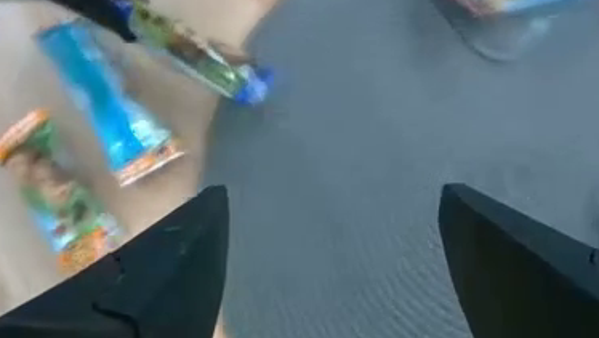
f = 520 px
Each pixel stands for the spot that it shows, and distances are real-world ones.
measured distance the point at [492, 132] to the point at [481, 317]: 24.2 centimetres.
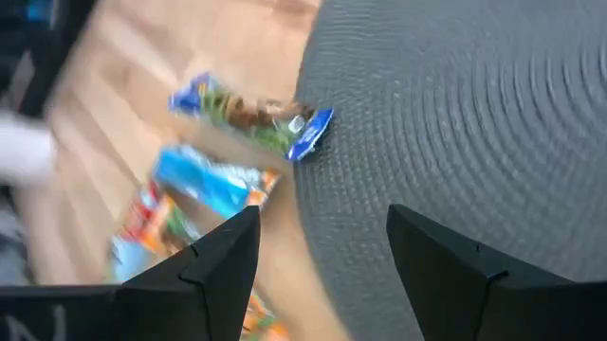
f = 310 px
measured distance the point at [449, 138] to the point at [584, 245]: 6.5 centimetres.
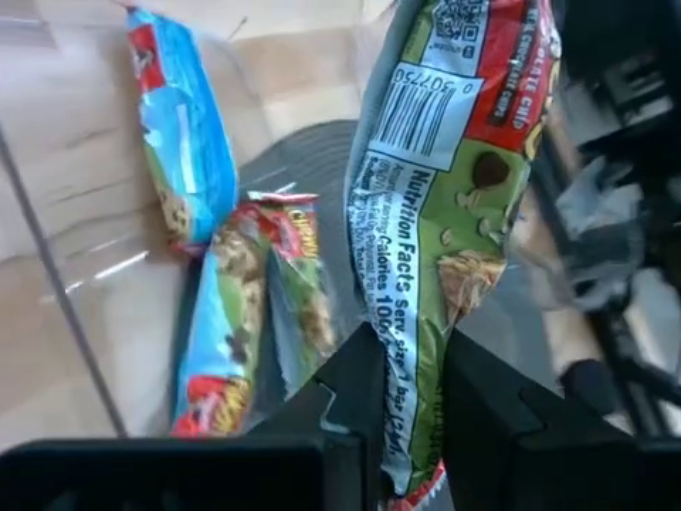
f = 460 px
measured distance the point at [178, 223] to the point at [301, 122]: 12.4 centimetres.
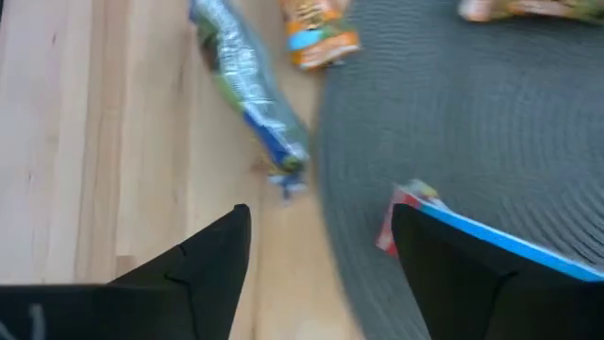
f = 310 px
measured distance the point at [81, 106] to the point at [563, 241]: 28.4 centimetres.
